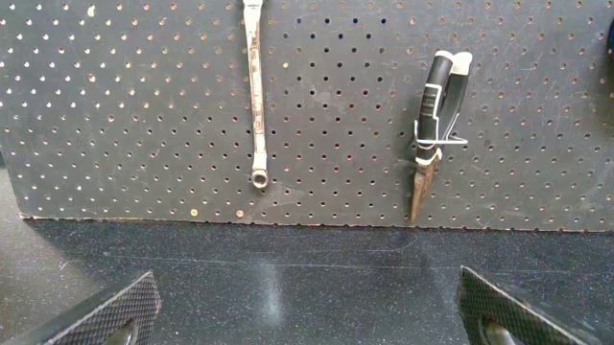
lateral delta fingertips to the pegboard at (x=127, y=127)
198 mm left, approximately.
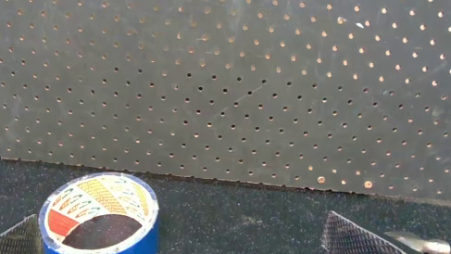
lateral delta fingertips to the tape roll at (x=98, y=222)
83 mm left, approximately.
